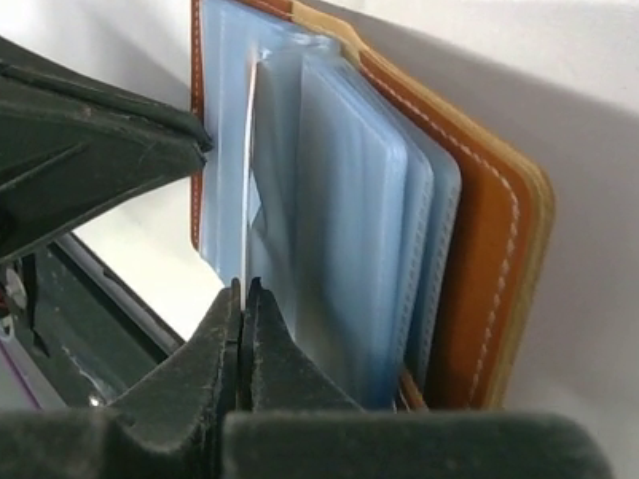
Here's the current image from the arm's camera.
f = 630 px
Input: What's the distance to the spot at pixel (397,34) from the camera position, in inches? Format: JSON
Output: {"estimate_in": 5.9}
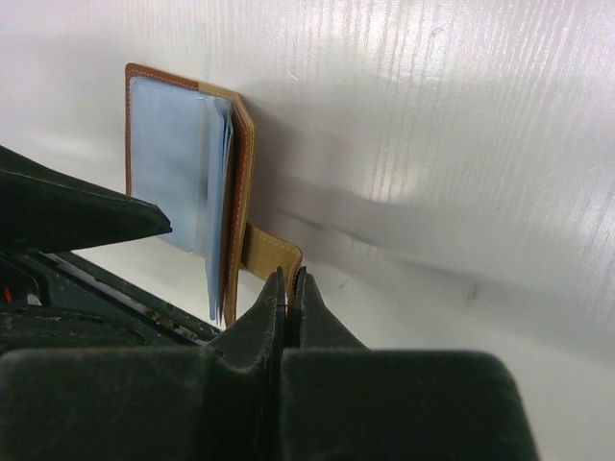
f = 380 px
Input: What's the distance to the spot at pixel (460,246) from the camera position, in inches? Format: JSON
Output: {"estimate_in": 6.2}
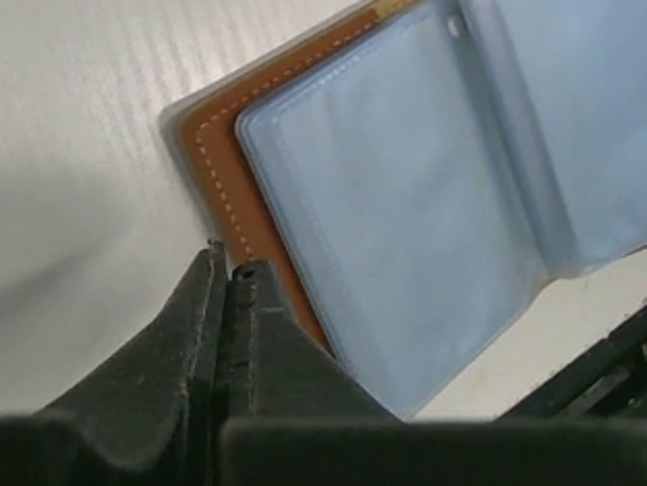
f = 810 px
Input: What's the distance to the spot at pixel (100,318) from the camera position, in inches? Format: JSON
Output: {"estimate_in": 6.9}
